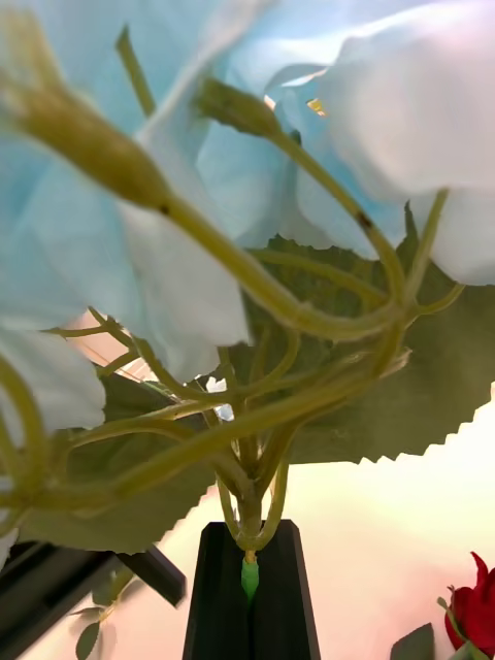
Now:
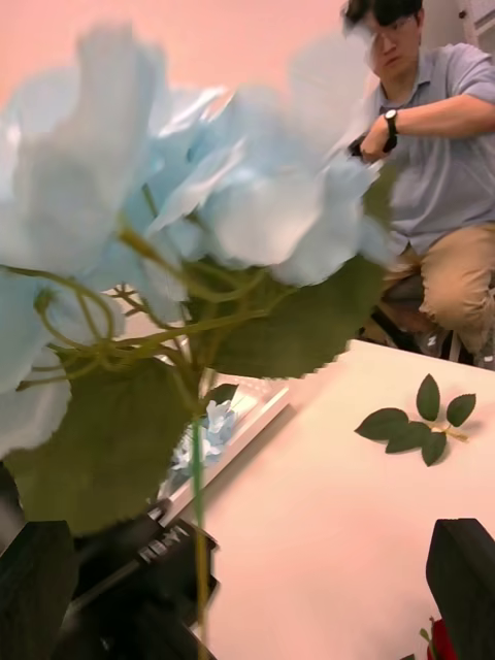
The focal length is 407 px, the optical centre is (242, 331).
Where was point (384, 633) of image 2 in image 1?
[399, 603]
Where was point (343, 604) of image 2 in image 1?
[356, 576]
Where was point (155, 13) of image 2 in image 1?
out of view
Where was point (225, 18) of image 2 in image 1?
out of view
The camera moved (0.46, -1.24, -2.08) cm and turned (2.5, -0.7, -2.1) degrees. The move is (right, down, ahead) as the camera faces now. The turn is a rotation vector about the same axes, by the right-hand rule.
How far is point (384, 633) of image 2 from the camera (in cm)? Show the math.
Same point in image 1: (399, 603)
Lens distortion: too large to triangulate
Depth by eye ≈ 34.5 cm
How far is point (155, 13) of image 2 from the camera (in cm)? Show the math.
Same point in image 1: out of view, so can't triangulate
Depth by eye ≈ 114.3 cm
